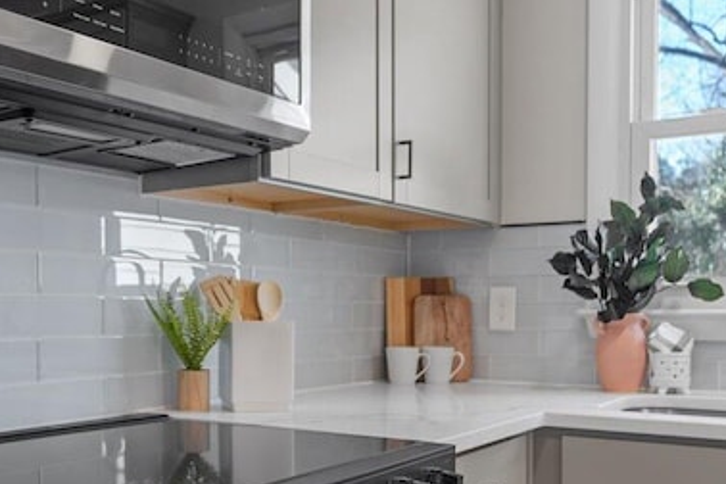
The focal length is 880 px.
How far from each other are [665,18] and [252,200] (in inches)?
53.5

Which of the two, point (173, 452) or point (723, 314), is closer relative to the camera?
point (173, 452)

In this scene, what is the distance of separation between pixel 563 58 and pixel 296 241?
99 cm

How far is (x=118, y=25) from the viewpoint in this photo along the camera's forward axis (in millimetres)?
1216

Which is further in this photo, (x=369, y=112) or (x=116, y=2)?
(x=369, y=112)

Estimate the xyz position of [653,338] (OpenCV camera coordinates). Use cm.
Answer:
(76, 26, 237)

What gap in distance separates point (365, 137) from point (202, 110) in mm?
631

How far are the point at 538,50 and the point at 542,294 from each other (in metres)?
0.71

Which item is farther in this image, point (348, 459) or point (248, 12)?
point (248, 12)

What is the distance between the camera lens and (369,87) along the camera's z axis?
1951 millimetres

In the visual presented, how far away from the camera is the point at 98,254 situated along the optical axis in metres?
1.64

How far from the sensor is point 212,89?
4.48 feet

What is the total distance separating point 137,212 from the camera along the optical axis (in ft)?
5.72

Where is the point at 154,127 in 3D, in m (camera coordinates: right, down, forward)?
(-0.33, -0.18, 1.38)

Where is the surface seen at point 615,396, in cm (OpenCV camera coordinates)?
(64, 39, 227)

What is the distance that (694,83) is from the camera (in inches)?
101

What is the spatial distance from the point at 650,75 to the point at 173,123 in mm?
1666

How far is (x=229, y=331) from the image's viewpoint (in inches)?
69.7

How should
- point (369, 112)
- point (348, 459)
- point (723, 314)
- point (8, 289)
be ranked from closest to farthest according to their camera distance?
point (348, 459)
point (8, 289)
point (369, 112)
point (723, 314)

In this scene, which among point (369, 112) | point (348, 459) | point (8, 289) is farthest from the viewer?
point (369, 112)

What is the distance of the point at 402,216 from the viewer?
2364 millimetres

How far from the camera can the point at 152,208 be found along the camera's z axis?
70.1 inches

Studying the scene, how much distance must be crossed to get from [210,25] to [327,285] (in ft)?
3.48
